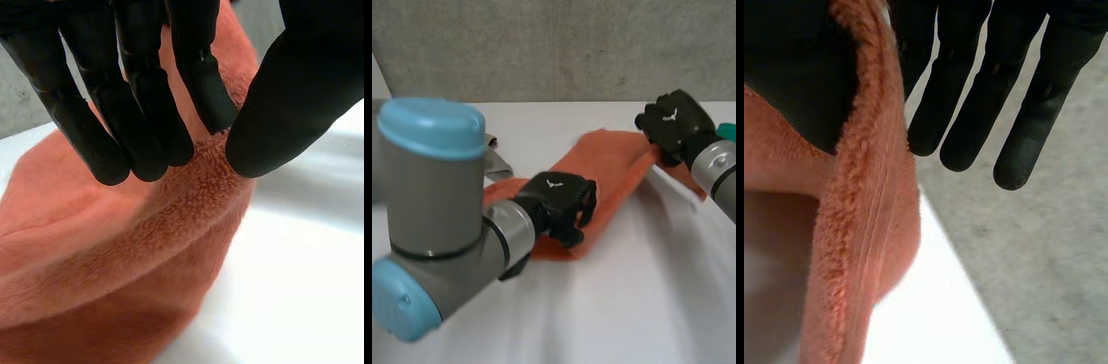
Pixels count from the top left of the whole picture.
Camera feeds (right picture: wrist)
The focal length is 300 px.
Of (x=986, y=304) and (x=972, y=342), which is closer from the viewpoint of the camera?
(x=972, y=342)

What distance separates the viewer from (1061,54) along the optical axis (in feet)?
0.340

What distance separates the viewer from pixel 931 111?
0.133 metres

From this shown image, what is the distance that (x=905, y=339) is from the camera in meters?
0.355

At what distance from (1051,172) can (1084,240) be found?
0.135m

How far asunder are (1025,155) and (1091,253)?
0.505 m

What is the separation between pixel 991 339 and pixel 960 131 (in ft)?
1.718

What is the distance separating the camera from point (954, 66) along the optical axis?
5.08 inches

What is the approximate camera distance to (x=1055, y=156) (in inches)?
22.44

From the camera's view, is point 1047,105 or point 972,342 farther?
point 972,342

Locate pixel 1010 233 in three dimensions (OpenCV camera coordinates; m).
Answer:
(0.167, 0.103, 0.595)

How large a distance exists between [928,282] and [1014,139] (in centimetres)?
39.5

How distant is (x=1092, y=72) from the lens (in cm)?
55.2

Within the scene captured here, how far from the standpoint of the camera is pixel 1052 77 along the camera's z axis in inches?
4.44

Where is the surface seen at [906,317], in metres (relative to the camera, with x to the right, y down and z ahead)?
(-0.025, 0.171, 0.378)

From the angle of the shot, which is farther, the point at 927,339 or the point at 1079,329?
the point at 1079,329

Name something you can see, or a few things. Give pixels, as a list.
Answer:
- towel [861, 227]

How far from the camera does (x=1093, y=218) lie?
0.537 meters
